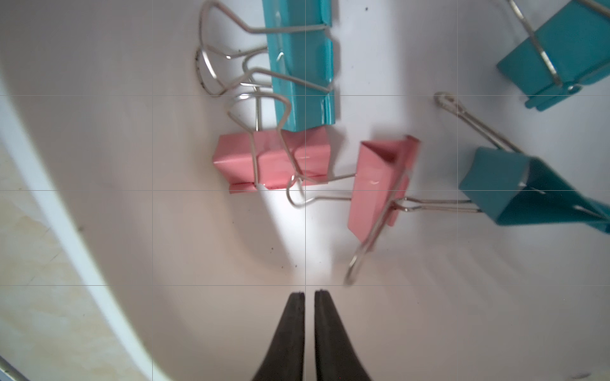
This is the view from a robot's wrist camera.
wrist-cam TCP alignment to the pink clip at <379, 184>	Right 0.032 m / up 0.046 m.
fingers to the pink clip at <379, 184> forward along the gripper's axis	0.024 m.
